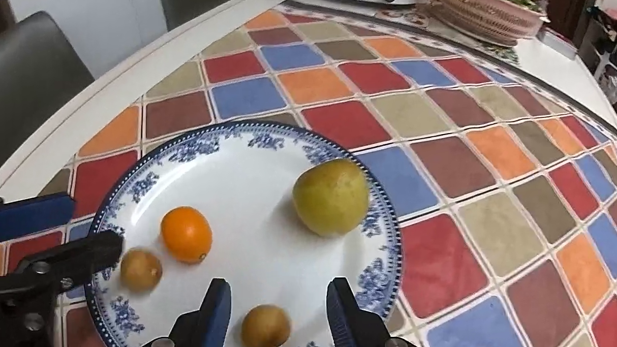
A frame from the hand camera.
Q: If the camera rolled a full turn around its lens axis, which side of the image would the orange at 185,228 be on, left or right?
[A] left
[B] right
A: [A]
Q: If I tell someone standing where the camera is to look left of the orange at 185,228 to find the yellow-green fruit at 331,195, is that correct advice?
[A] no
[B] yes
A: [A]
